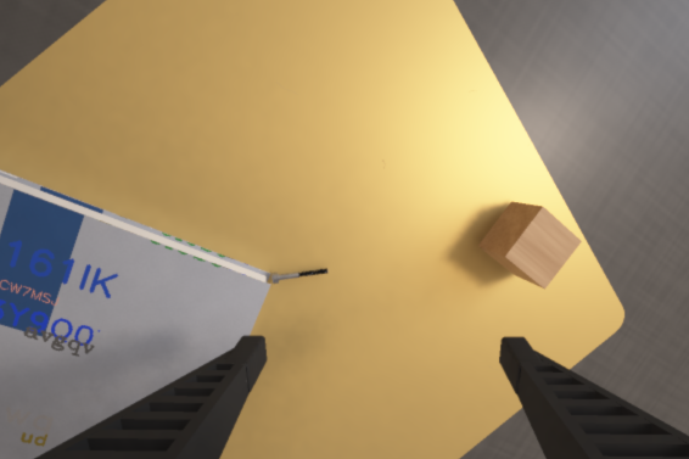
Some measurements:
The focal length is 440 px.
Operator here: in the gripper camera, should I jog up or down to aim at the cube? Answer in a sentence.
For pointing at the cube, the required shift in the wrist image is up.
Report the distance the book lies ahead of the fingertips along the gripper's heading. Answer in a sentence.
The book lies ahead of the gripper tips, along the gripper axis, by 20 millimeters.
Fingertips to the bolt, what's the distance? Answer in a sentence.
The distance from the fingertips to the bolt is 73 millimeters.
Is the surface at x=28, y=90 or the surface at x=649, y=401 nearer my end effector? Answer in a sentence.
Of the two candidates, the surface at x=28, y=90 and the surface at x=649, y=401, the one nearest the TCP is the surface at x=28, y=90.
